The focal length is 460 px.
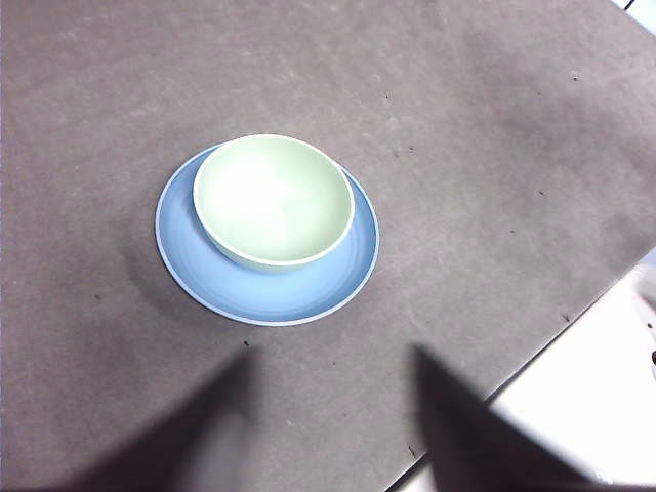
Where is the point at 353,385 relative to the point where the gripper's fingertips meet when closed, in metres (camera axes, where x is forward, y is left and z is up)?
(0.266, -0.013, -0.087)

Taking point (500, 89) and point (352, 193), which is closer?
point (352, 193)

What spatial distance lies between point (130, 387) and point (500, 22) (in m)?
0.727

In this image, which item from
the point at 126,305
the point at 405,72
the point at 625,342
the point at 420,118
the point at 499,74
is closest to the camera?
the point at 126,305

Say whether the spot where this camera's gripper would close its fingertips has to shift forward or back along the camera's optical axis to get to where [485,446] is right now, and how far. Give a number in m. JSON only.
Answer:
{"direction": "back", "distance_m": 0.046}

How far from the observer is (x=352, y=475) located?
354mm

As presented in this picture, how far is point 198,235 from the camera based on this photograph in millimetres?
429

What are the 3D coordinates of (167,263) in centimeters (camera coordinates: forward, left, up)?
(38.3, 13.8, -1.4)

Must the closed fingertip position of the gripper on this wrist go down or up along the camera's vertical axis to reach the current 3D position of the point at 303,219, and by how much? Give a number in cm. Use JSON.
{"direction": "up", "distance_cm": 5.6}

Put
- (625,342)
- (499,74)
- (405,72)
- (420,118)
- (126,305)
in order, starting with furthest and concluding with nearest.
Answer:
(499,74), (405,72), (420,118), (625,342), (126,305)

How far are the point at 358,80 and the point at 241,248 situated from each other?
0.286m

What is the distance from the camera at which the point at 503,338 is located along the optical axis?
1.459 ft

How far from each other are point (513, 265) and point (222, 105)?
359 mm

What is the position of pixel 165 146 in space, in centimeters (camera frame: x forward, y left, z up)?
(47.1, 17.1, 10.1)

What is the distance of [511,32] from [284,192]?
0.501 metres

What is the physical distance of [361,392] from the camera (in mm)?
388

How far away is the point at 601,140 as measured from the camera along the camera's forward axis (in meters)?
0.639

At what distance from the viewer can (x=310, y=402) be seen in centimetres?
37.4

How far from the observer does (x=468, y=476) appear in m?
0.086

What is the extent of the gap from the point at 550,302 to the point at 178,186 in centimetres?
38.5

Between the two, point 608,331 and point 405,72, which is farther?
point 405,72

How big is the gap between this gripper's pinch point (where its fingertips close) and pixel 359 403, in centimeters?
27.9

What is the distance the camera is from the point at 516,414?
1.341 feet

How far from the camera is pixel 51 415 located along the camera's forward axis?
0.328 m

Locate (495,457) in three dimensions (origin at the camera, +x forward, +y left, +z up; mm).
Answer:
(74, -25, -33)

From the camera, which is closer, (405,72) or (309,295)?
(309,295)

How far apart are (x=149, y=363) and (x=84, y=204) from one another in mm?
160
